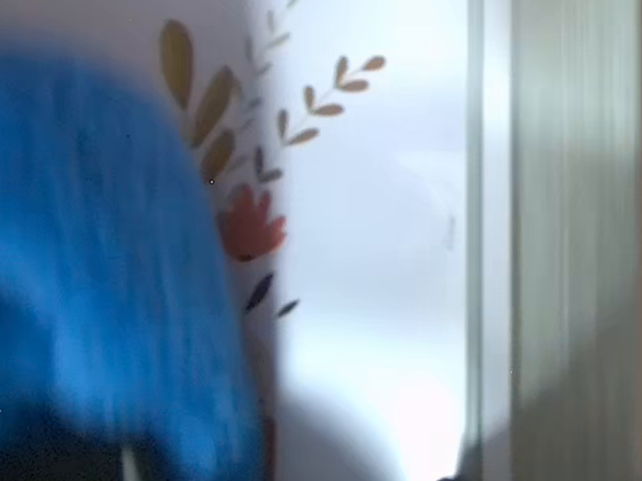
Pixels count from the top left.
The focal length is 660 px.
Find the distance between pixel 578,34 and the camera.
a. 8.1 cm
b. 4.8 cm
a. 8.1 cm

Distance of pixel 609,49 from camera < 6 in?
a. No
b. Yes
b. Yes

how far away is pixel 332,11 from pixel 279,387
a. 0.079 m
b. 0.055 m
b. 0.055 m

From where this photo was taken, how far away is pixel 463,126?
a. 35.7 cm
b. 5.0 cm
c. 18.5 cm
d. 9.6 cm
d. 9.6 cm

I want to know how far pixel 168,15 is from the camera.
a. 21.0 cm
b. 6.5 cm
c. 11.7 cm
c. 11.7 cm

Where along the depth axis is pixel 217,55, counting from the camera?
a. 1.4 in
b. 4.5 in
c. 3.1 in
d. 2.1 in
b. 4.5 in

